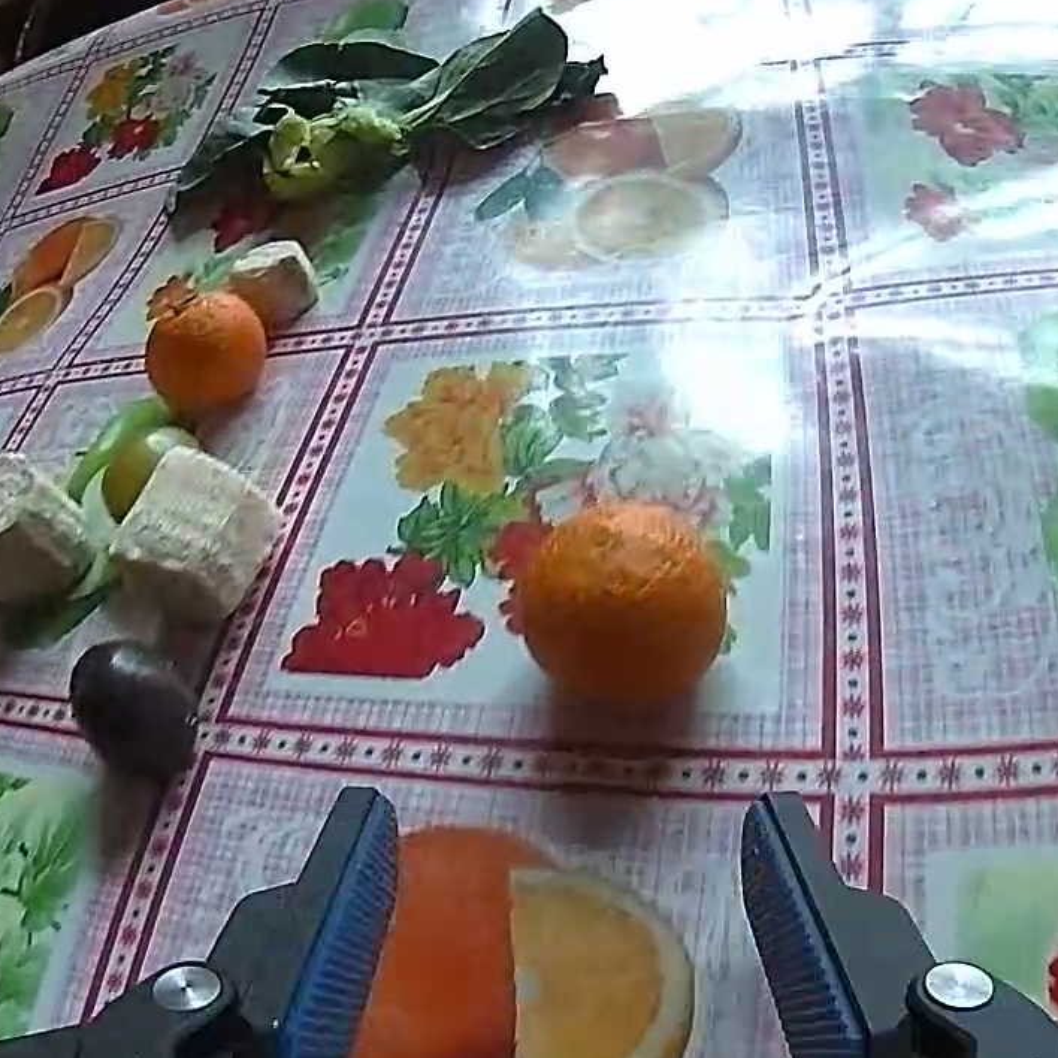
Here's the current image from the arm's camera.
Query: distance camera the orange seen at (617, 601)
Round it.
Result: Approx. 0.14 m.
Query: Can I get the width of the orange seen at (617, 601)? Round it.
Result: Approx. 0.03 m.
